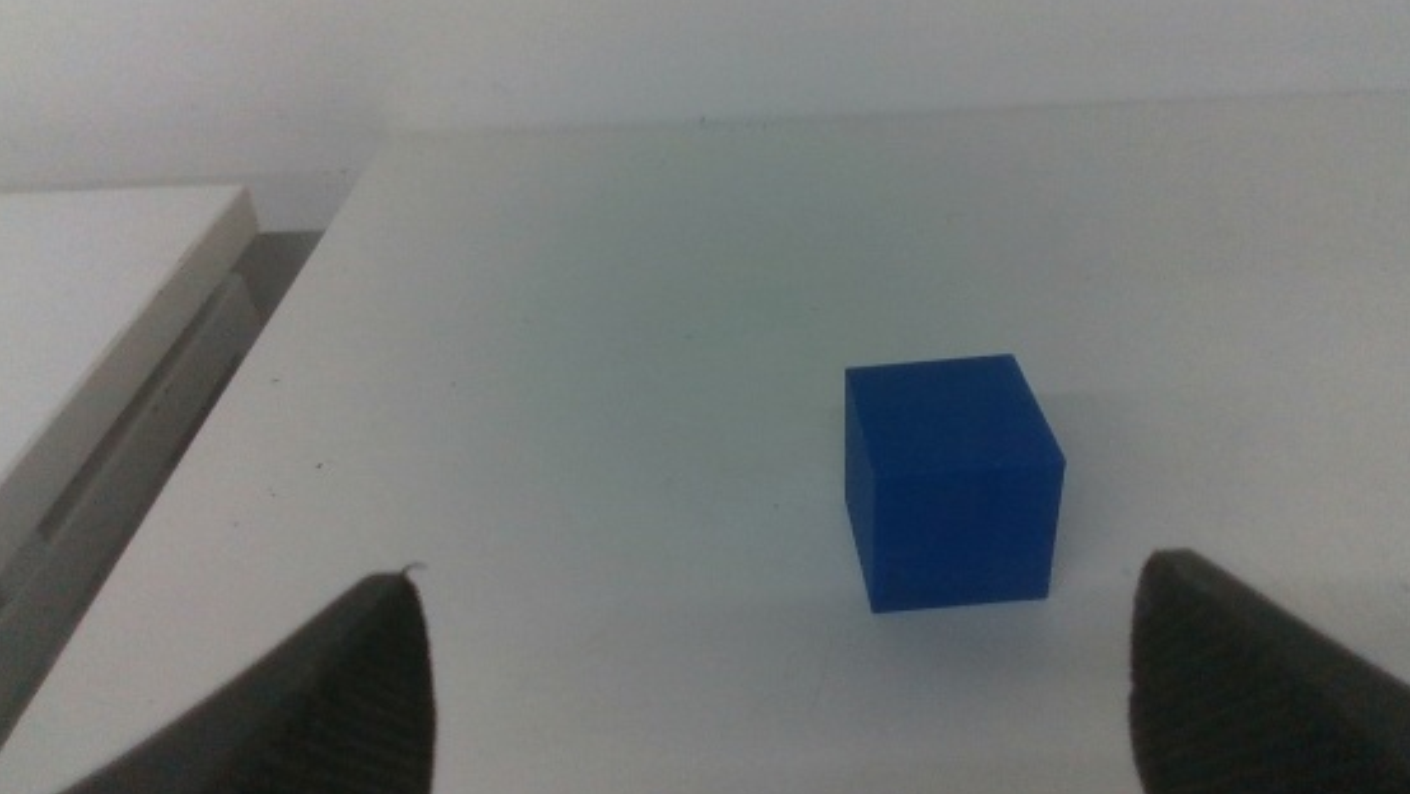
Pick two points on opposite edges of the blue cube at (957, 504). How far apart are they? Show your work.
Real size ~ 6.8 cm
Endpoints: (945, 359), (966, 605)
Size in the image = sqrt((966 - 945)**2 + (605 - 359)**2) = 247 px
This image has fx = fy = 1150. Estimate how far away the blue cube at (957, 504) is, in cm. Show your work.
Distance = focal length * real size / size in the image = 1150 * 6.8 / 247 = 31.7 cm
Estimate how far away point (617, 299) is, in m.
0.470
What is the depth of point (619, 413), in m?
0.405
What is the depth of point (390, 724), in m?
0.107
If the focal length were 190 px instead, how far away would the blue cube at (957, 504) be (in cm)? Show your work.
Distance = focal length * real size / size in the image = 190 * 6.8 / 247 = 5.2 cm
